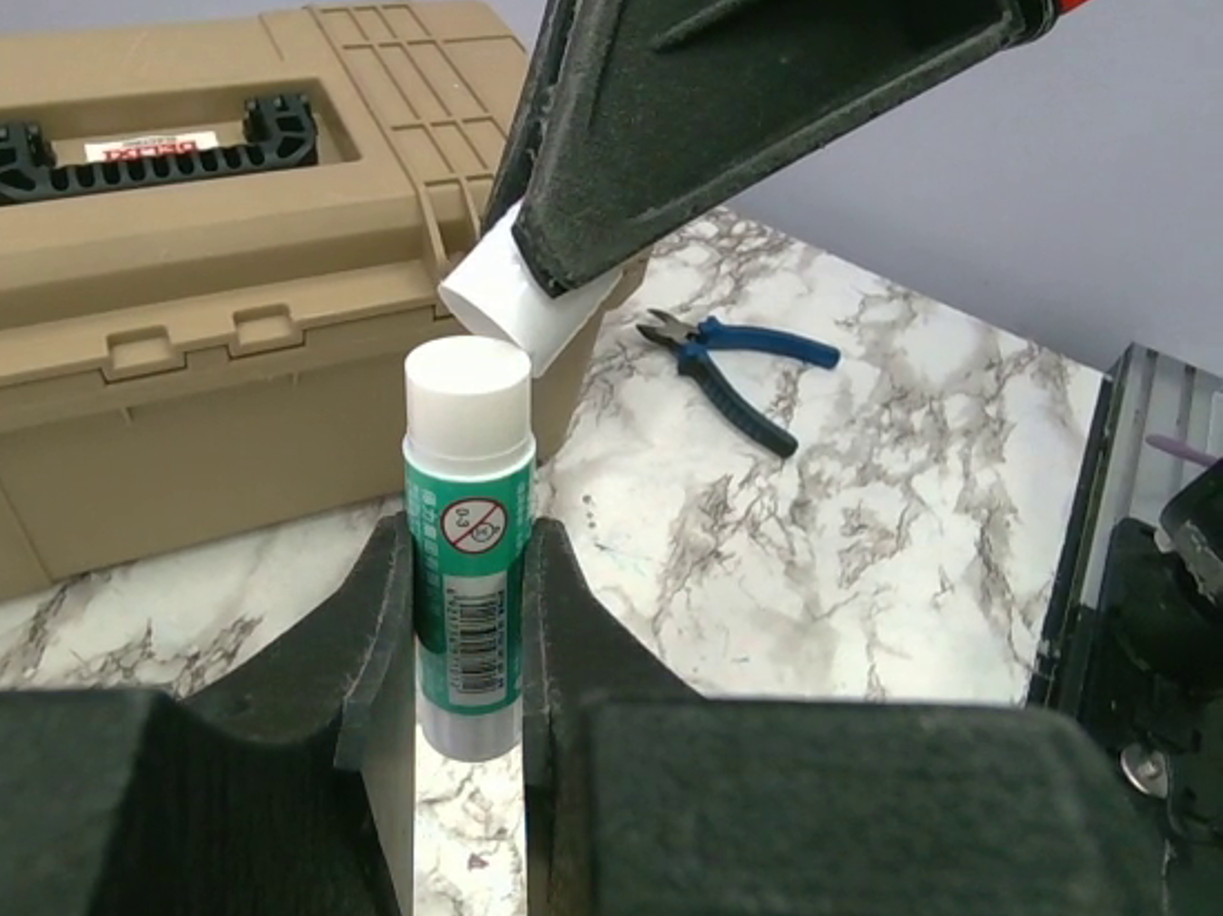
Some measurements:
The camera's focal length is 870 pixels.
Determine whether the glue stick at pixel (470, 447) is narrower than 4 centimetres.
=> yes
